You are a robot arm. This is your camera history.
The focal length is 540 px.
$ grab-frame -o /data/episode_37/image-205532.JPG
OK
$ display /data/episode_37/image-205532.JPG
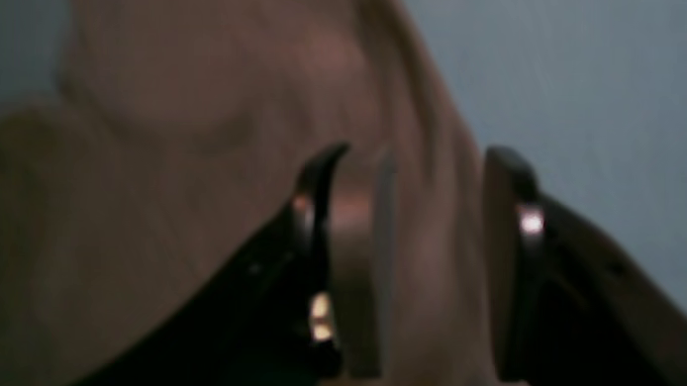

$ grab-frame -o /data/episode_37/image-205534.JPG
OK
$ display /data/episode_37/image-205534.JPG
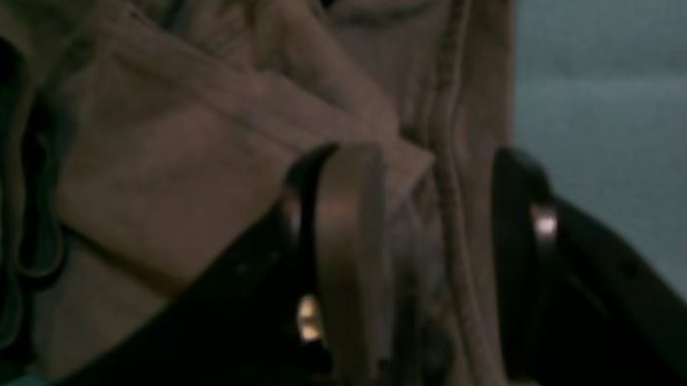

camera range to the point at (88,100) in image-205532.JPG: 33 centimetres.
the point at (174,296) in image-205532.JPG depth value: 27 centimetres.
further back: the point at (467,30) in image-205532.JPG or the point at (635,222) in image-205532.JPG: The point at (467,30) in image-205532.JPG.
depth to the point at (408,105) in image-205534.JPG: 16 centimetres.
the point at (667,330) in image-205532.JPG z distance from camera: 6 centimetres.
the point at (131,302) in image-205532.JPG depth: 28 centimetres.
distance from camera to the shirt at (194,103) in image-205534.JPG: 17 centimetres.
